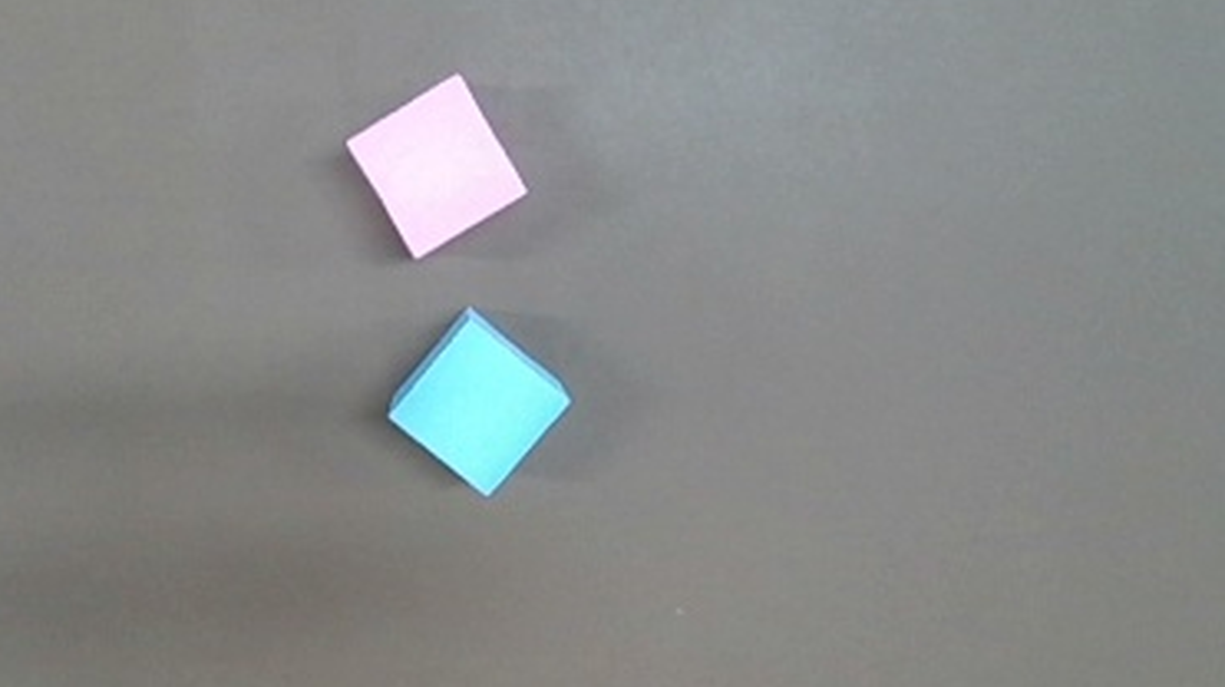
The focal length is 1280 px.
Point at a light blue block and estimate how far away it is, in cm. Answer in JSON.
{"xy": [473, 401], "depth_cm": 58.9}
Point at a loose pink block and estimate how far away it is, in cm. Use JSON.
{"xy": [440, 163], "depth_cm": 57.2}
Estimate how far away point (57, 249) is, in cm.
63.9
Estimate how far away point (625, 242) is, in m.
0.633
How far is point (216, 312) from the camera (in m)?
0.643
